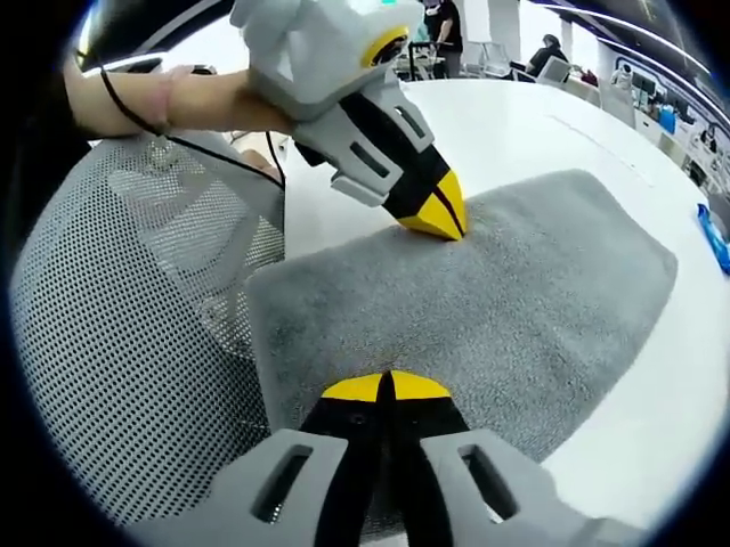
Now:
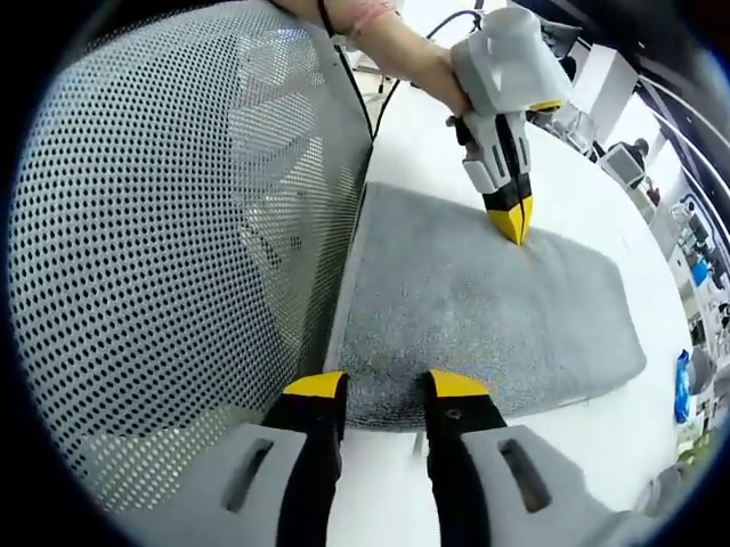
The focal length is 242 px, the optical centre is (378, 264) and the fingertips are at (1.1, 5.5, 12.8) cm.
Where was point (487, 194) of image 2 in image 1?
[383, 205]
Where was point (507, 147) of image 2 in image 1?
[379, 132]
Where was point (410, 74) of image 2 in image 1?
[227, 122]
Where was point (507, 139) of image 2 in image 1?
[376, 122]
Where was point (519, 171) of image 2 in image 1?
[415, 151]
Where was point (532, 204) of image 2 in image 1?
[456, 180]
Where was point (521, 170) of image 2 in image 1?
[418, 148]
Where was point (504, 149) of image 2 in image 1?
[376, 138]
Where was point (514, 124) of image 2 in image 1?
[383, 95]
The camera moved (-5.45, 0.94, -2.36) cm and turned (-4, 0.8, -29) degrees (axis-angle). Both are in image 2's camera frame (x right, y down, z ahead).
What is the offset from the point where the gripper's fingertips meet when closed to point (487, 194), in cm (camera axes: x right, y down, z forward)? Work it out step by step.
In image 1: (383, 205)
Lens distortion: too large to triangulate
Depth by eye ≈ 18.0 cm
Right of the camera ≈ 9.0 cm
Down from the camera ≈ -5.9 cm
From the fingertips = (right, down, depth) − fingertips = (9.0, -5.9, 18.0) − (1.1, 5.5, 12.8) = (7.9, -11.4, 5.2) cm
Between the fingers? no
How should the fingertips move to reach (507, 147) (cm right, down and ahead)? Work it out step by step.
In image 1: (379, 132)
Lens distortion: too large to triangulate
Depth by eye ≈ 17.2 cm
Right of the camera ≈ 11.3 cm
Down from the camera ≈ -10.3 cm
From the fingertips = (right, down, depth) − fingertips = (11.3, -10.3, 17.2) − (1.1, 5.5, 12.8) = (10.2, -15.8, 4.4) cm
Between the fingers? no
